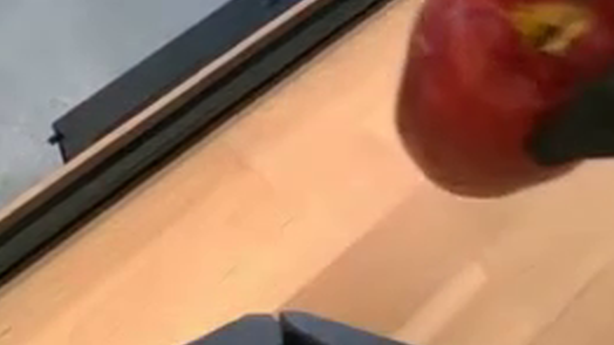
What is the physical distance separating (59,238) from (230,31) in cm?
62.3

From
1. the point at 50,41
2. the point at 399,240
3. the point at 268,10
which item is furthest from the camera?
the point at 50,41

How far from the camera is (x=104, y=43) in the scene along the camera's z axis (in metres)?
1.57

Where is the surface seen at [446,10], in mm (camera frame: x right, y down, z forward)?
(43, -50, 251)

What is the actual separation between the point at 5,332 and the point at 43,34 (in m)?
1.34

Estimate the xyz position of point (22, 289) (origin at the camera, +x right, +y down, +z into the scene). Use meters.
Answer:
(-0.143, 0.059, 0.364)

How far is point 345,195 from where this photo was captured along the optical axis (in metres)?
0.41

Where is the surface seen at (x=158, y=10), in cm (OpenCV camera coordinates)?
(-32.5, -34.7, 163.5)

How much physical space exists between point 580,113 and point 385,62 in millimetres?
255

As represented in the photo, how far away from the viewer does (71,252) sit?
379 mm

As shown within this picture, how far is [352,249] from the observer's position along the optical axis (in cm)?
39.6

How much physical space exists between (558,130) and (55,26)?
4.953 ft

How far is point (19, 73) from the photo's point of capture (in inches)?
59.02

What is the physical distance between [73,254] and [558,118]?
24.8cm

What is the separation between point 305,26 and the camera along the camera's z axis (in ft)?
1.53

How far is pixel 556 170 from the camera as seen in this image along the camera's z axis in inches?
9.83

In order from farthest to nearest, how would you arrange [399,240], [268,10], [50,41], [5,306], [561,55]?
[50,41] → [268,10] → [399,240] → [5,306] → [561,55]

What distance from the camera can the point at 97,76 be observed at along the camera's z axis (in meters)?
1.51

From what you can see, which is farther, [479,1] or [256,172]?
[256,172]

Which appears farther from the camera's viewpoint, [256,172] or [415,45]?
[256,172]

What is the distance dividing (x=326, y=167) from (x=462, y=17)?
188 millimetres

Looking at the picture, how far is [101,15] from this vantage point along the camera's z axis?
1.61m
